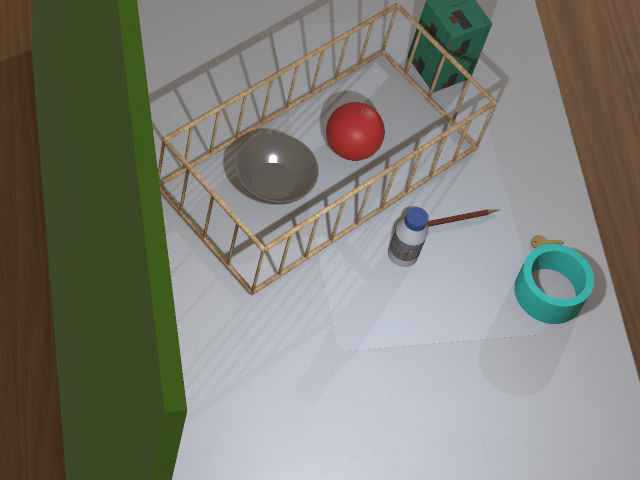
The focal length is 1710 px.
**Checking: how far is the box at (454, 36) from my camera right now? A rough figure will do.**
2.4 m

**What's the length of the vector from pixel (520, 19) to pixel (286, 172)? A rough figure will do.**
0.5 m

**Need depth of the pen at (460, 217) from the camera. A rough figure will do.**
2.4 m

